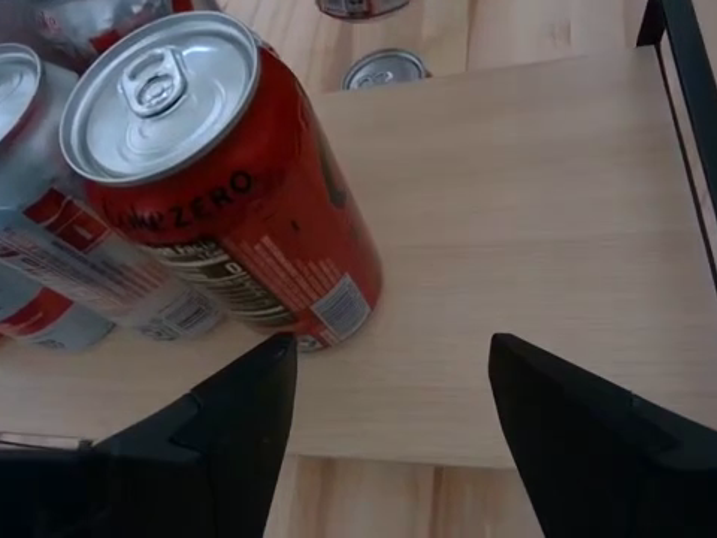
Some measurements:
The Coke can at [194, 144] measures 53 millimetres across.
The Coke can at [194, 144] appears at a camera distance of 104 millimetres.
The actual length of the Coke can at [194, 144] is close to 122 millimetres.
